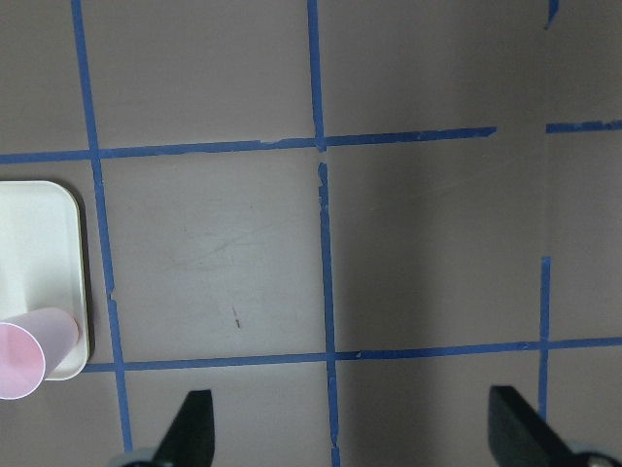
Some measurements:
To bring the tool in line with the pink cup, nudge it left.
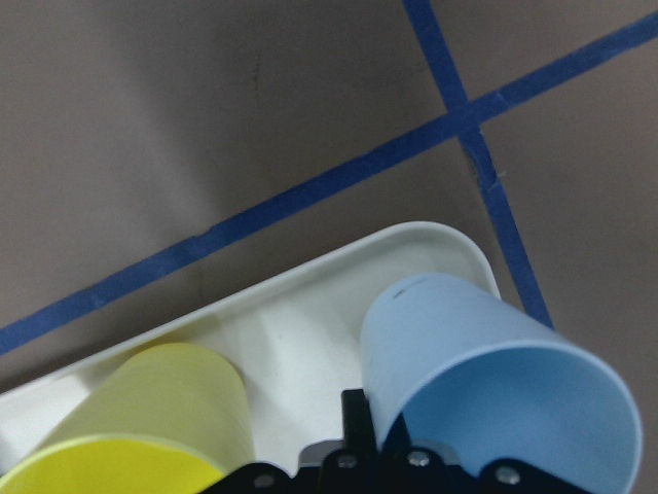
To bring the tool in line with the cup at [485, 383], nudge it right.
